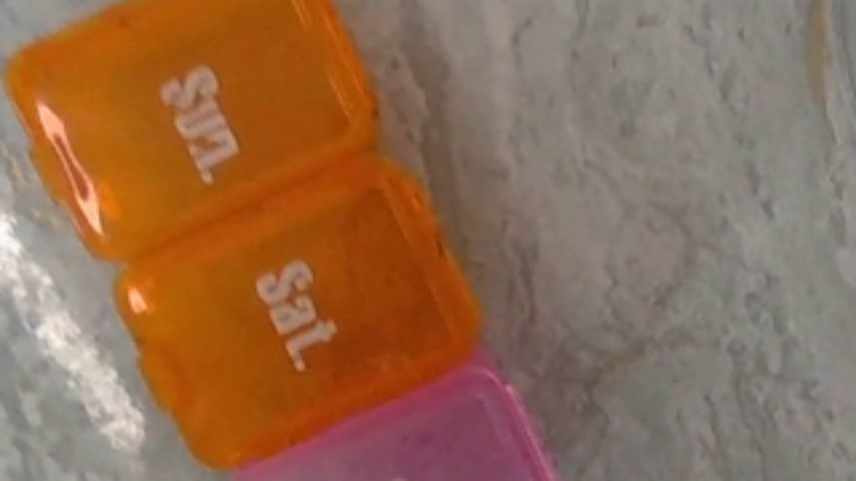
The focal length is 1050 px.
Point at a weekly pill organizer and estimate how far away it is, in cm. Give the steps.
Position in the image: (295, 305)
Edges: (145, 377), (441, 235)
Size in the image = √((441 − 145)² + (377 − 235)²) = 328 px
True size ≈ 4.0 cm
Distance = focal length × true size / size in the image = 1050 × 4.0 / 328 = 12.8 cm
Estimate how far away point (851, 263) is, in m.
0.15
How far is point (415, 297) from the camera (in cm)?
12.9
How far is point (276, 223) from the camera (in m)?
0.13
